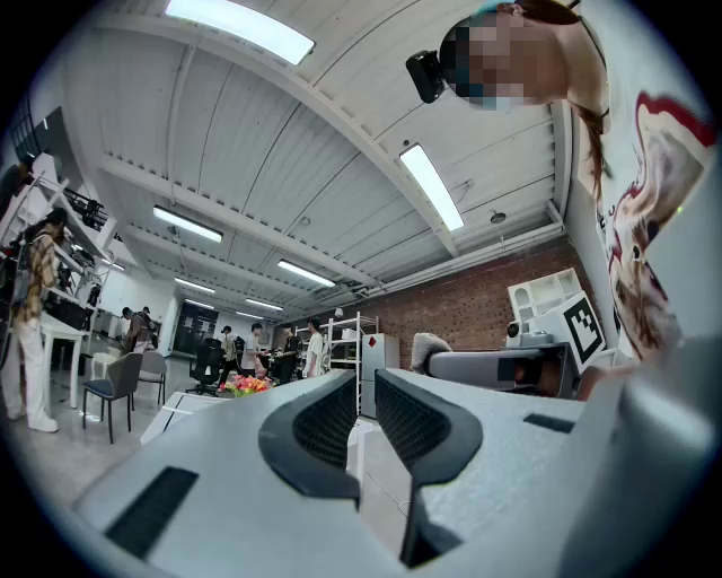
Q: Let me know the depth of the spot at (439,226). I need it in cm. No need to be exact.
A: 224
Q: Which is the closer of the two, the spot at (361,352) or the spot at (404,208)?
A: spot at (404,208)
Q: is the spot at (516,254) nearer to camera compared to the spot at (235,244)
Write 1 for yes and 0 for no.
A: 1
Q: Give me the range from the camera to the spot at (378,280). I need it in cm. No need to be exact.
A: 425
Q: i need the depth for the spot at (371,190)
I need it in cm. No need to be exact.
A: 196
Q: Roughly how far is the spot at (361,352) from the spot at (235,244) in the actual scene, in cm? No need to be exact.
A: 342
